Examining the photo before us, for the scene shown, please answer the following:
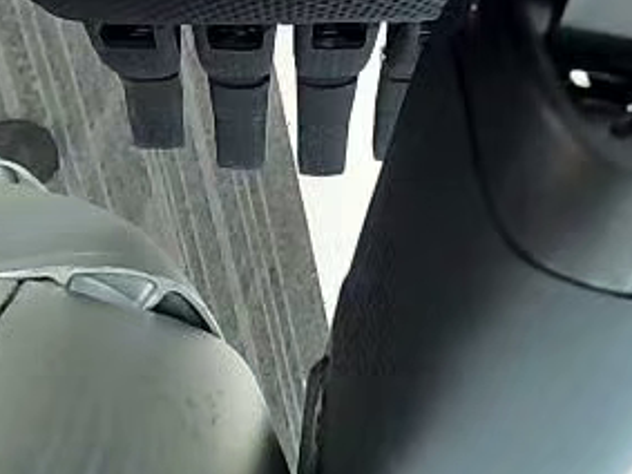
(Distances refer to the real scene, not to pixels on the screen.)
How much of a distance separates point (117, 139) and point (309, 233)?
246mm

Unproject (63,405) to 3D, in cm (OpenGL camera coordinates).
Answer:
(-3.8, -2.5, -10.3)

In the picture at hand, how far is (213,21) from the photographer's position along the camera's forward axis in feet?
0.334

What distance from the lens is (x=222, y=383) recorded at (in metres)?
0.125

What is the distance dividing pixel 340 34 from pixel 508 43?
0.261ft

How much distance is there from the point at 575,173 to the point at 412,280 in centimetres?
1.9

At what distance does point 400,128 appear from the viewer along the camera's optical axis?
0.065 m

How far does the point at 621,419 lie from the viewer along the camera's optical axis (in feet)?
0.214

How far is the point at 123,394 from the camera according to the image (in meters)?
0.110

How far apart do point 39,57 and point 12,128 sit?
0.237 feet

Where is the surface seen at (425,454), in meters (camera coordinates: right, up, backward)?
(0.011, -0.022, -0.072)

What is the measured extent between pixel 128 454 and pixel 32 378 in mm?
20

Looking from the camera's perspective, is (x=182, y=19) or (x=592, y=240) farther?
(x=182, y=19)

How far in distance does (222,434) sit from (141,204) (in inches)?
22.22

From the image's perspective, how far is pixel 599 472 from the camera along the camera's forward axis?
0.071 metres

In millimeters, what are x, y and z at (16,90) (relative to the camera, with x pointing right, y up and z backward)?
(-263, 128, -571)

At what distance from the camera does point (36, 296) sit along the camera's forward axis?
0.126 metres

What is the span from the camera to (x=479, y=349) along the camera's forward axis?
6.2 cm

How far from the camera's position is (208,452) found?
0.108 m
